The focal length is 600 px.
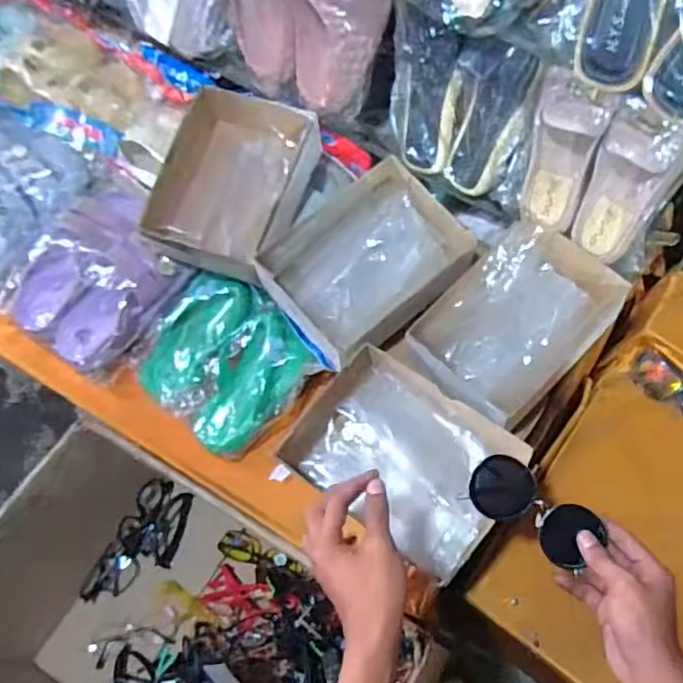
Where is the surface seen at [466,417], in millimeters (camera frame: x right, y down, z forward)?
(139, 86, 646)

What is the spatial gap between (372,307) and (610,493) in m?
0.386

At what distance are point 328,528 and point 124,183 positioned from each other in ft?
2.194

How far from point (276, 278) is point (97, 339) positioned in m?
0.294

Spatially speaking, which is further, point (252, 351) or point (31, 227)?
point (31, 227)

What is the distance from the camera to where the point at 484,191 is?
0.791 metres

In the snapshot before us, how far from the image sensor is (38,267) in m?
0.901

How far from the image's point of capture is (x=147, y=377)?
870 millimetres

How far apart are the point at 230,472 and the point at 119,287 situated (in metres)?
0.280

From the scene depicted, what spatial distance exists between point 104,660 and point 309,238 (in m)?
0.673

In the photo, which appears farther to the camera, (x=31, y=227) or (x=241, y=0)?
(x=31, y=227)

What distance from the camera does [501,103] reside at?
0.725 meters

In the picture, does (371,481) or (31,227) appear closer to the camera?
(371,481)

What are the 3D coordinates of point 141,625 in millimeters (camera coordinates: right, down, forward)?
(-295, 432, 914)

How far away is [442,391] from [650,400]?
322 mm

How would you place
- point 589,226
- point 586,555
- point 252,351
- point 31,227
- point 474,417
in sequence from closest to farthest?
1. point 586,555
2. point 474,417
3. point 589,226
4. point 252,351
5. point 31,227

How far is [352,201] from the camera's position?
2.552 feet

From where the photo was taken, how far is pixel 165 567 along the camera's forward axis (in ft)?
3.125

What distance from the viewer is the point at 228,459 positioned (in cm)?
79.4

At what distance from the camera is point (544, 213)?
74.7cm

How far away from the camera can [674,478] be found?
71.7 centimetres

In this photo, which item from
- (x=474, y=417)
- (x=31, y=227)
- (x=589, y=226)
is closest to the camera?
(x=474, y=417)

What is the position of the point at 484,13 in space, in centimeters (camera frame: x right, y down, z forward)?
(13.1, -28.2, 56.4)
